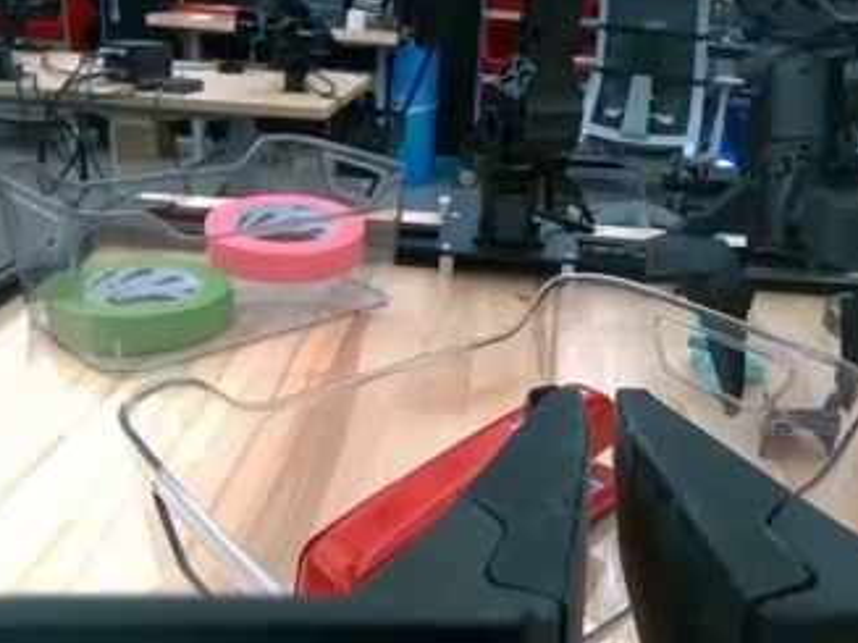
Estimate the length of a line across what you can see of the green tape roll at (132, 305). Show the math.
True size: about 6.6 cm
Edge pixels: (137, 258), (137, 355)
Size in pixels = 355 - 258 = 97 px
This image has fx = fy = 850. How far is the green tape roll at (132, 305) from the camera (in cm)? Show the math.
Distance from the camera = focal length * true size / size in pixels = 850 * 6.6 / 97 = 57.8 cm
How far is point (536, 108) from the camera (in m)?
0.70
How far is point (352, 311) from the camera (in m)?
0.65
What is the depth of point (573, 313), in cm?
68.5
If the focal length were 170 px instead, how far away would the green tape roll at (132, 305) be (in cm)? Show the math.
Distance from the camera = focal length * true size / size in pixels = 170 * 6.6 / 97 = 11.6 cm
